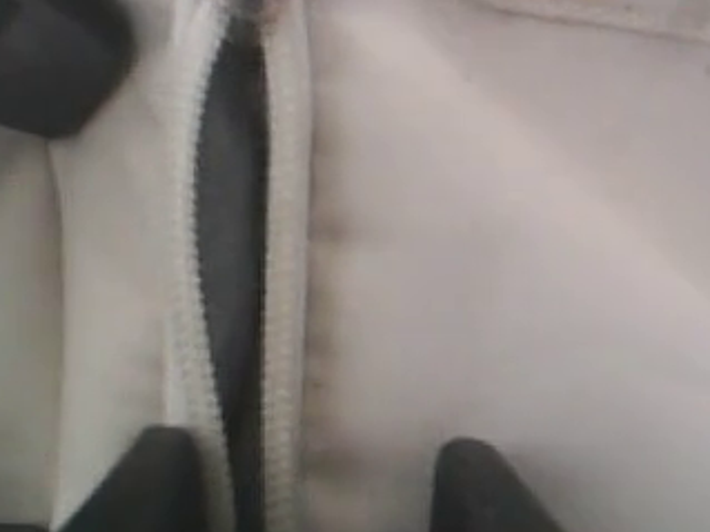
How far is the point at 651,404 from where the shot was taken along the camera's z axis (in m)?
0.136

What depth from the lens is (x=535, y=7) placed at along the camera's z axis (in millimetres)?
136

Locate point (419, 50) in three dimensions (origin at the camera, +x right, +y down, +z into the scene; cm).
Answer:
(0.8, -2.7, 13.6)

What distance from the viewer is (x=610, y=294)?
0.455 feet

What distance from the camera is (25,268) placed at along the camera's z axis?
0.504 feet

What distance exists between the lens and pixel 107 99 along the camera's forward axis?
146 mm

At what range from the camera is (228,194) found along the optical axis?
12.7 centimetres

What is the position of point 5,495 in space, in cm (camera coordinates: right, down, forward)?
(-4.8, 3.2, 15.1)

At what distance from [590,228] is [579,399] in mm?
22

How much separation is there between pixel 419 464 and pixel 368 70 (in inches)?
1.89

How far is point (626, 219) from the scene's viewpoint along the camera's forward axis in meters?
0.142

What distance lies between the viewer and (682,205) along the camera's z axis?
5.67 inches

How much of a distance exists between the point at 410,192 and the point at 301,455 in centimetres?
3.4

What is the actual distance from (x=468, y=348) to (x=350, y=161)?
2.7cm

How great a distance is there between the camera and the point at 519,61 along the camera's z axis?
0.449 ft

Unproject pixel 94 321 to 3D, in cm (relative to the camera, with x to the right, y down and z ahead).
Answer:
(-3.4, 0.7, 14.1)

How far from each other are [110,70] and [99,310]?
32 mm
